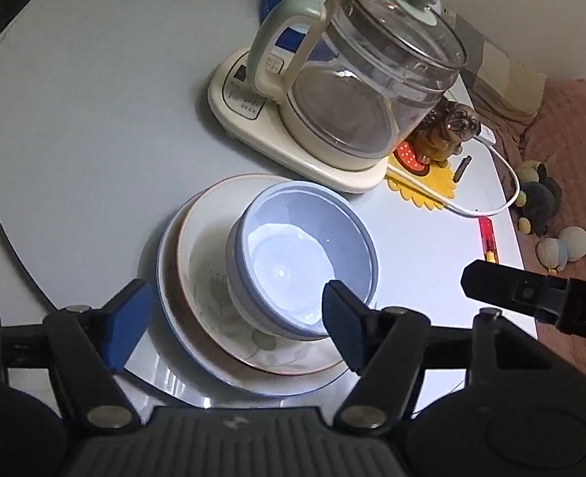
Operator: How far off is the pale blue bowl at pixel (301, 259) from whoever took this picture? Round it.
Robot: It's 37 cm away.
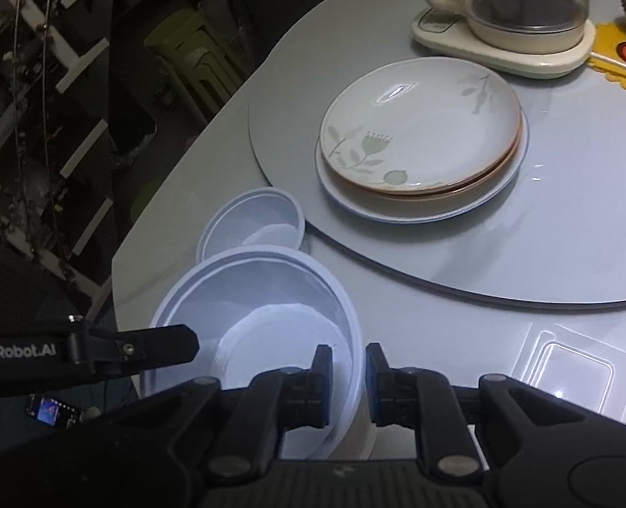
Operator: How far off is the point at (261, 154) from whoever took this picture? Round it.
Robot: It's 47 cm away.
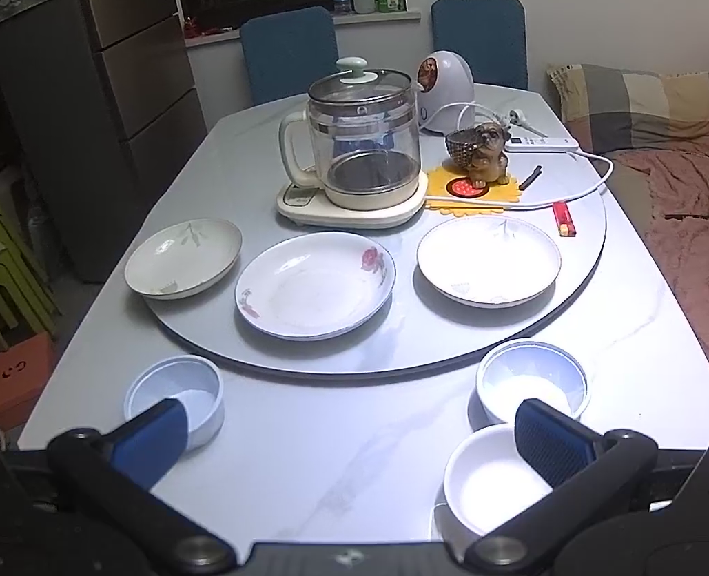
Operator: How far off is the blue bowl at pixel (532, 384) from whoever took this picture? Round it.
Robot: It's 55 cm away.
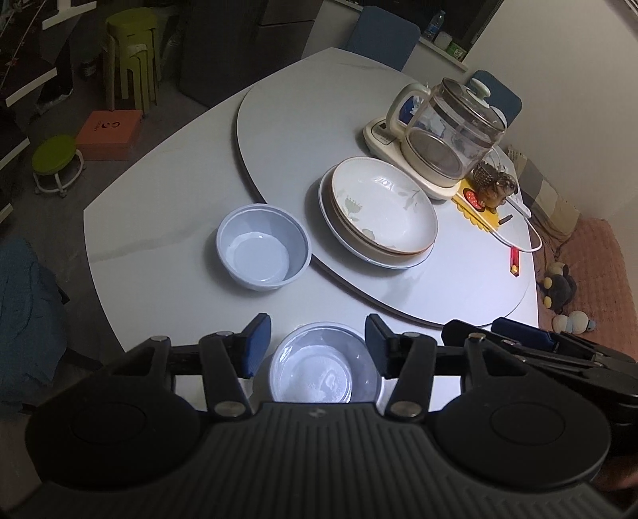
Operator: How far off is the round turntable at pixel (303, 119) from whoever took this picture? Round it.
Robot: It's 58 cm away.
